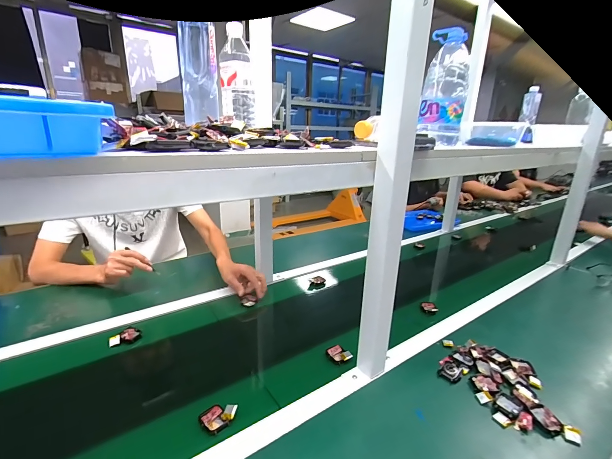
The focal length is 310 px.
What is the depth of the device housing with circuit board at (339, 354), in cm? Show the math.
Edges: (332, 346), (345, 362)
Real size ≈ 4.2 cm
Size in the image = √((345 - 332)² + (362 - 346)²) = 21 px
Distance = focal length · real size / size in the image = 310 · 4.2 / 21 = 62.0 cm
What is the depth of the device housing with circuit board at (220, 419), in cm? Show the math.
Edges: (203, 428), (237, 404)
Real size ≈ 6.6 cm
Size in the image = √((237 - 203)² + (428 - 404)²) = 42 px
Distance = focal length · real size / size in the image = 310 · 6.6 / 42 = 48.7 cm
